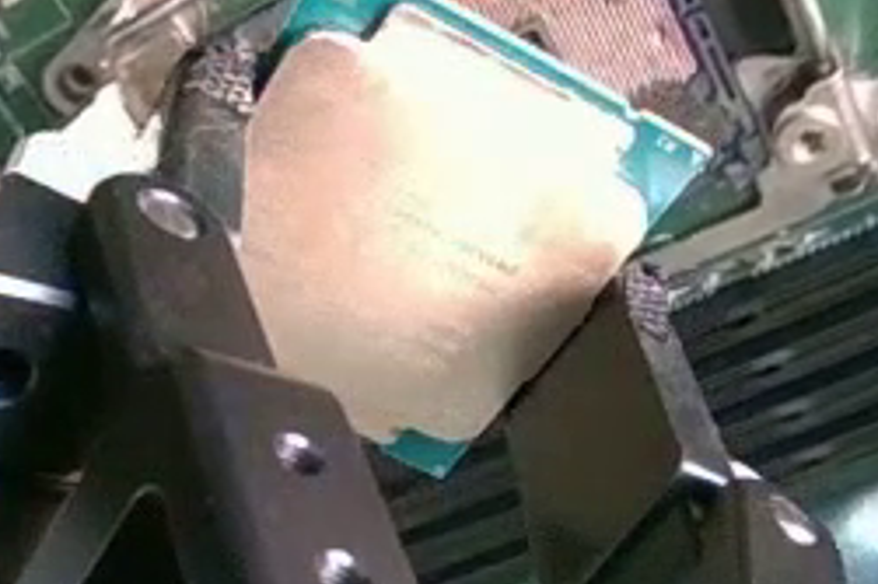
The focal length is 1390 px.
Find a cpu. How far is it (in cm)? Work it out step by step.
Position in the image: (435, 211)
Opposite edges: (246, 127), (583, 319)
Size in pixels = √((583 - 246)² + (319 - 127)²) = 388 px
True size ≈ 4.3 cm
Distance = focal length × true size / size in pixels = 1390 × 4.3 / 388 = 15.4 cm
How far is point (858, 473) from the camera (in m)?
0.22
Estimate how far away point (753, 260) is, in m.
0.20
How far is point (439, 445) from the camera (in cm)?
16.4
